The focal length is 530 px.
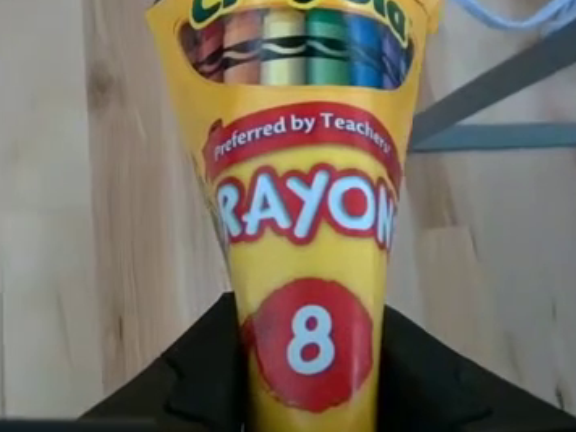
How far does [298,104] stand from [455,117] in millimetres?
196

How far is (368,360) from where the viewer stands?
7.9 centimetres

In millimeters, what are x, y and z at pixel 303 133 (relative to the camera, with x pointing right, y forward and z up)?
(2, 84, 13)

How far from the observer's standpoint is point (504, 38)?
0.354 metres

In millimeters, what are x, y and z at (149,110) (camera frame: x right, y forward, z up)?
(-74, 276, 56)

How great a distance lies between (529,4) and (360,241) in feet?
1.156

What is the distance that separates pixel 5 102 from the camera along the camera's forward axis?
0.837 feet

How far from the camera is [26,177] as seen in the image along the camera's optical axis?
25.2 cm

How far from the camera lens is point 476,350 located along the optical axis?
0.306 metres

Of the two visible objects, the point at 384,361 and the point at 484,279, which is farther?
the point at 484,279

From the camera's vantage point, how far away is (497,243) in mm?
323

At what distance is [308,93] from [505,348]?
0.274 metres

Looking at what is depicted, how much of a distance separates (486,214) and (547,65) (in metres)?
0.131

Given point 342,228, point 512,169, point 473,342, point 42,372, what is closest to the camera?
point 342,228

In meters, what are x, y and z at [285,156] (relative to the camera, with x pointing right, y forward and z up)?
(-0.001, 0.084, 0.009)

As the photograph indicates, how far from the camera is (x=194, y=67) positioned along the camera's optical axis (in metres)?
0.099

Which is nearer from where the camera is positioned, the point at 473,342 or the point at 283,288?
the point at 283,288

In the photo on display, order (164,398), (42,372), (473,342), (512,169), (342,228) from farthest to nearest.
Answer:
(512,169) > (473,342) > (42,372) > (342,228) > (164,398)

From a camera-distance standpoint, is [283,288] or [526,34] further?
[526,34]

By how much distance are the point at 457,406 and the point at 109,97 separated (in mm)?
252

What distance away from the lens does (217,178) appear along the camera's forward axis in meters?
0.089

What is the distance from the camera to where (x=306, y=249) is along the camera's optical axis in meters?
0.080

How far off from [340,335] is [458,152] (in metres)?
0.273
